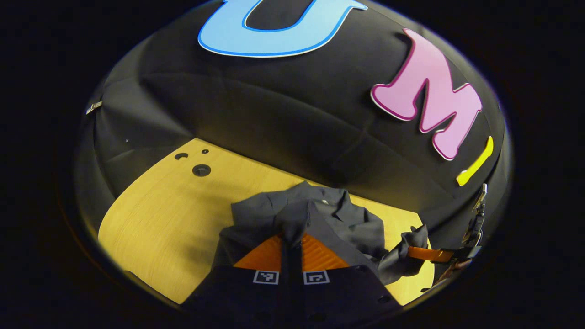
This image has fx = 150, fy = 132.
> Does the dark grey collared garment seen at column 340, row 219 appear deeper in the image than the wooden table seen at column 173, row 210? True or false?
true
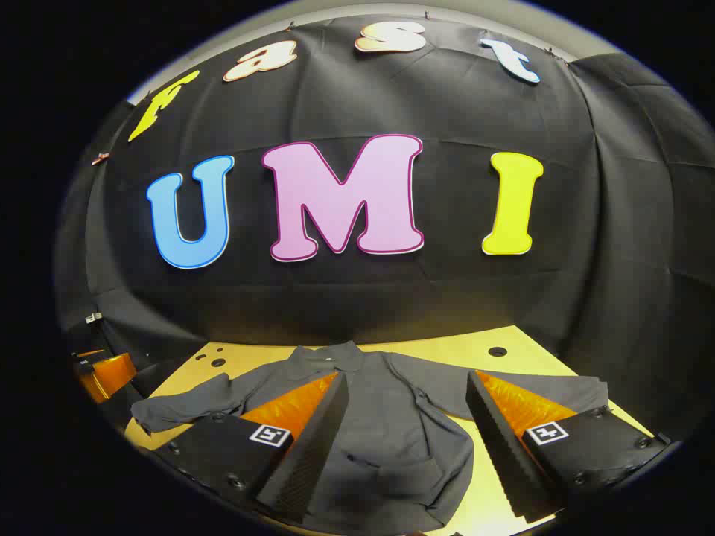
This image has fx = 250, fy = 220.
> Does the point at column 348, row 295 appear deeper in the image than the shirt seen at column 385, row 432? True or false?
true
